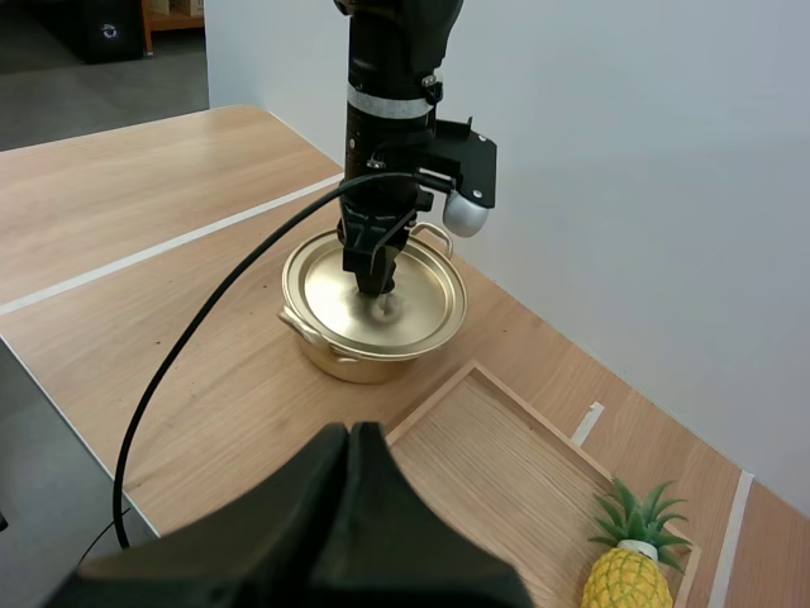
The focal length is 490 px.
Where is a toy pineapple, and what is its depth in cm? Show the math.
Pixel: (627, 579)
Edge pixels: (591, 539), (668, 550)
Size in the image = √((668 − 591)² + (550 − 539)²) = 78 px
True size ≈ 5.9 cm
Distance from the camera = focal length × true size ÷ size in the image = 490 × 5.9 ÷ 78 = 37.1 cm
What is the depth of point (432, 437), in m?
0.443
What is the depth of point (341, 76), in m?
0.633
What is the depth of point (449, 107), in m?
0.555
